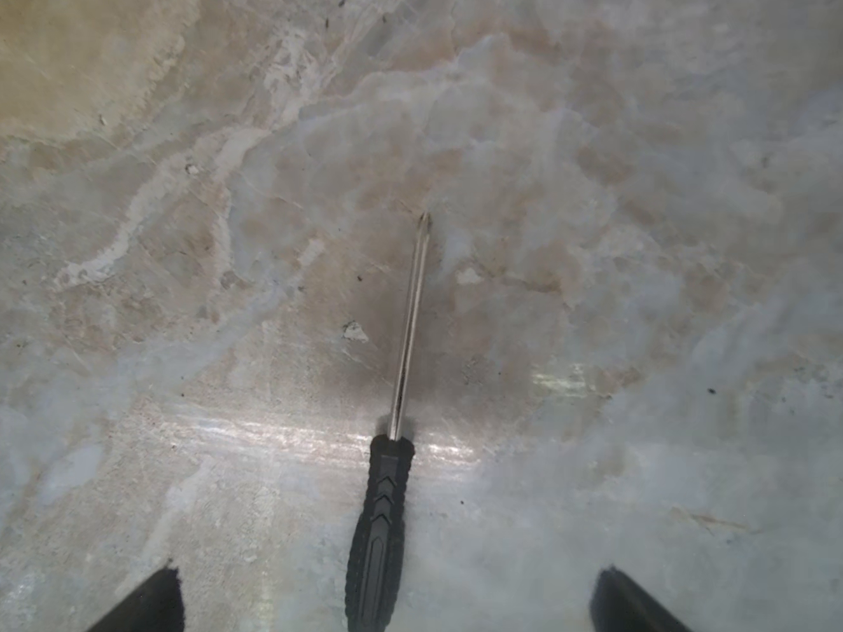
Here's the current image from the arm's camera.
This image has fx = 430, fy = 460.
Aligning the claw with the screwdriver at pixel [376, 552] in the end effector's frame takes 5 mm to the left and 40 mm down.
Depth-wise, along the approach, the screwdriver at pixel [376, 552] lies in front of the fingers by 42 mm.
